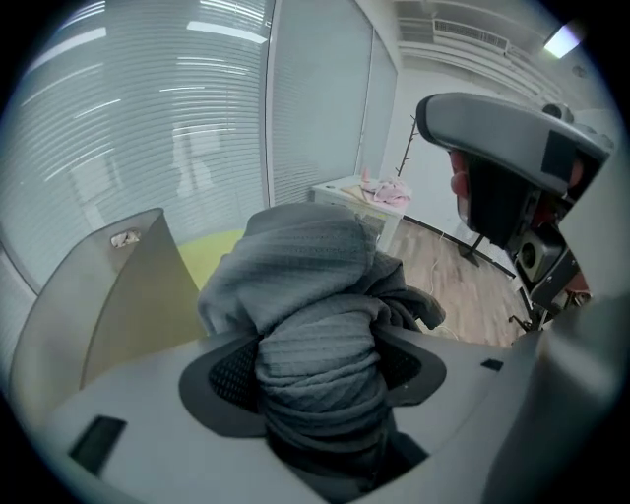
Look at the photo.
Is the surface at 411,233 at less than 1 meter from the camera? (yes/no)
no
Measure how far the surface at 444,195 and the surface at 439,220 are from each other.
0.40 meters
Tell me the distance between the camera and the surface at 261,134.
0.53 meters
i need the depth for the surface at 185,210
0.45 meters
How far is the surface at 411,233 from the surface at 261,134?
2.20 meters
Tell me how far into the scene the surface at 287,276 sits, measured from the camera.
0.09 meters
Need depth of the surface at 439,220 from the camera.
1.93 meters
